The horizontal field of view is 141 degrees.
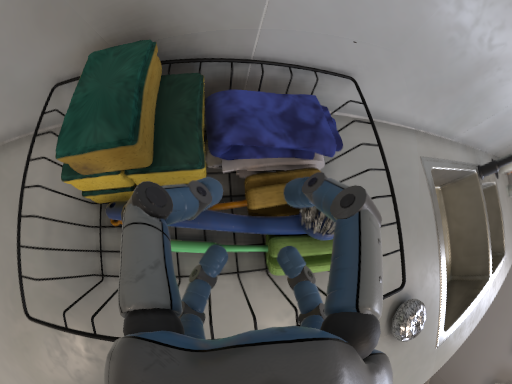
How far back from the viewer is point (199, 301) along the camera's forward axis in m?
0.11

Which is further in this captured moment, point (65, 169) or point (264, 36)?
point (264, 36)

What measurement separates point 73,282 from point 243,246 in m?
0.22

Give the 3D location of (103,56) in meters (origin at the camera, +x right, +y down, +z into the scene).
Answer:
(-0.118, -0.105, 0.106)

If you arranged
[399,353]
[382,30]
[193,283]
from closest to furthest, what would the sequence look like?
1. [193,283]
2. [382,30]
3. [399,353]

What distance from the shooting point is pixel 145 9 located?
10.7cm

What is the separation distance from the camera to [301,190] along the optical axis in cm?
9.8

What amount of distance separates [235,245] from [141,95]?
154mm

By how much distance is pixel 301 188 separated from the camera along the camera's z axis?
99 mm

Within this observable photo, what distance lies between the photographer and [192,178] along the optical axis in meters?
0.17

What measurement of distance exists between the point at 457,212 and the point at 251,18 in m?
0.84

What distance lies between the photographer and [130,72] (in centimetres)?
10.6

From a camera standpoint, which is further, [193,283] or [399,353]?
[399,353]

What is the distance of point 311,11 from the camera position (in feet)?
0.43

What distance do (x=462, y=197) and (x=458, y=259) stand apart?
226 millimetres

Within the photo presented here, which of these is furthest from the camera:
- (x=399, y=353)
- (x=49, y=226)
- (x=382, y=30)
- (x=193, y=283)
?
(x=399, y=353)

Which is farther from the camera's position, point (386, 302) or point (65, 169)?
point (386, 302)

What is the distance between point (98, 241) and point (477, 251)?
96.5 cm

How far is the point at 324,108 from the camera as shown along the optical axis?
0.22 m

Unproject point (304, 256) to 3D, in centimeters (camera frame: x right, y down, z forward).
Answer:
(4.7, 6.2, 19.0)

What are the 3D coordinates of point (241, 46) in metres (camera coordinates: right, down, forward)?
(-0.014, -0.144, 0.170)

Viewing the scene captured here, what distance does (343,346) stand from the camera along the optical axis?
0.089ft

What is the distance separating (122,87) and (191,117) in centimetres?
6.1
